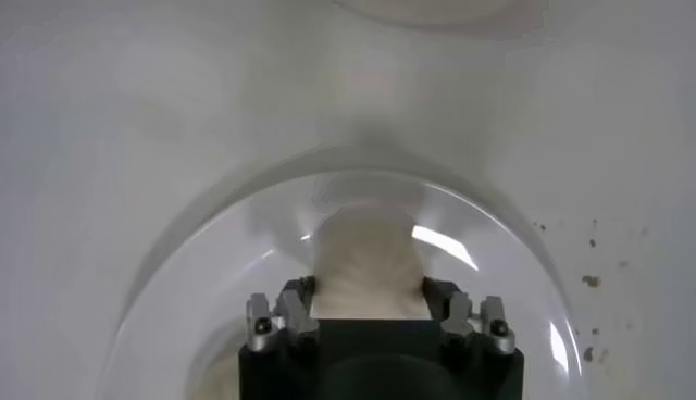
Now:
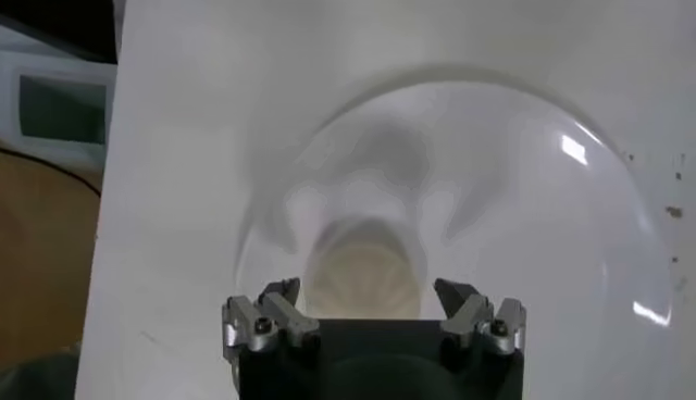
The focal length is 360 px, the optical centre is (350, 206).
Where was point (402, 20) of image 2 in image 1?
[288, 97]
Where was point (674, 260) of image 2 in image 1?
[594, 331]
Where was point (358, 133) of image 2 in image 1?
[242, 224]
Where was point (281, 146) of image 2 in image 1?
[156, 244]
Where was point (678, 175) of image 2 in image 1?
[592, 242]
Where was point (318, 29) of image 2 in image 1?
[192, 113]
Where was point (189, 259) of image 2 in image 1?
[52, 381]
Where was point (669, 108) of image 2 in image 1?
[578, 173]
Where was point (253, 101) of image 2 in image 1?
[122, 196]
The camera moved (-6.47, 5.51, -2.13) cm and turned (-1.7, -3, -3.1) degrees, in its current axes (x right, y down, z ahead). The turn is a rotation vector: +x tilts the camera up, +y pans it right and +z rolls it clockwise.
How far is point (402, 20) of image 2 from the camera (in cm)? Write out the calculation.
Match in image 1: (288, 97)
Lens distortion: small
Without the rotation = (288, 97) rotated by (1.7, 3, 3.1) degrees = (313, 83)
Disparity in x = 313 - 402 = -89 px
Pixels from centre = 313 - 350 = -37 px
Depth = (focal length * move right - pixels from centre * move ahead) / disparity = (360 * (-6.47) - (-37) * (-2.13)) / (-89) = (-2329.2 - 78.81) / (-89) = -2408.01 / (-89) = 27.1 cm
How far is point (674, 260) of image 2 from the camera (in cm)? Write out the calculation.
Match in image 1: (594, 331)
Lens distortion: small
Without the rotation = (594, 331) rotated by (1.7, 3, 3.1) degrees = (613, 337)
Disparity in y = 337 - 260 = 77 px
Pixels from centre = 337 - 206 = 131 px
Depth = (focal length * move down - pixels from centre * move ahead) / disparity = (360 * 5.51 - 131 * (-2.13)) / 77 = (1983.6 - (-279.03)) / 77 = 2262.63 / 77 = 29.4 cm
